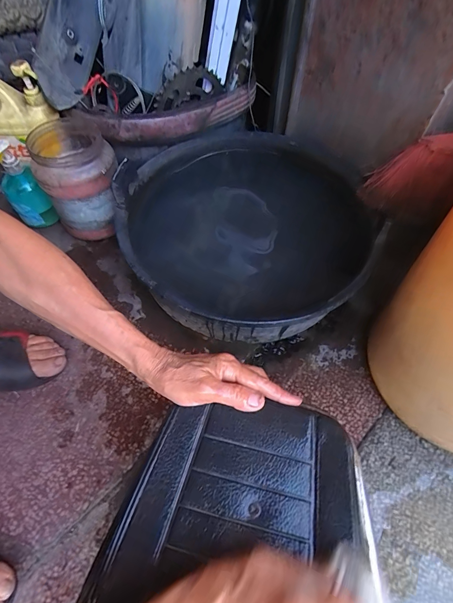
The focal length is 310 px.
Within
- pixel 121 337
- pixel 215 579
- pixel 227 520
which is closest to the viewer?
pixel 215 579

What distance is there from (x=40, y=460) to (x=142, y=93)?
608 mm

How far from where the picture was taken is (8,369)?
1.447 ft

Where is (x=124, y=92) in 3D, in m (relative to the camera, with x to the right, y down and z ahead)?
(-0.184, -0.377, 0.564)

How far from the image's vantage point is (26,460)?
1.407ft

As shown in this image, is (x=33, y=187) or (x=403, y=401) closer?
(x=403, y=401)

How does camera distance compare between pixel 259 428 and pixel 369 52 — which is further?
pixel 369 52

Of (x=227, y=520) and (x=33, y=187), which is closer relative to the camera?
(x=227, y=520)

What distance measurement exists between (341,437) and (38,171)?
0.582m

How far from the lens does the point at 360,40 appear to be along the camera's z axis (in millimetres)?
466

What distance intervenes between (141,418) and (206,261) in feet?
0.975

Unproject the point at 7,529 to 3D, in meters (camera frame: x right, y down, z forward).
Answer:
(-0.272, 0.284, 0.389)

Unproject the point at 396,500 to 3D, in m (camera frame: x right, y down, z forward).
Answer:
(0.231, 0.271, 0.425)

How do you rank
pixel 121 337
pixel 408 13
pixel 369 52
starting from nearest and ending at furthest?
pixel 121 337, pixel 408 13, pixel 369 52

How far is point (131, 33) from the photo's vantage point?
498 mm

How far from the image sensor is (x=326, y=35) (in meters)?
0.488

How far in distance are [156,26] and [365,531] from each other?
2.376 ft

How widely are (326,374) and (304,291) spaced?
5.81 inches

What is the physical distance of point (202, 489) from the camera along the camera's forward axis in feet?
0.940

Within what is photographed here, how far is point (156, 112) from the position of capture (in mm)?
552

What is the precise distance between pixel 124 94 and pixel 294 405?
597 millimetres

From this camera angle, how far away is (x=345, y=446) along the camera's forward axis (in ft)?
0.972

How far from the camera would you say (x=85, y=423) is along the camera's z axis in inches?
17.91
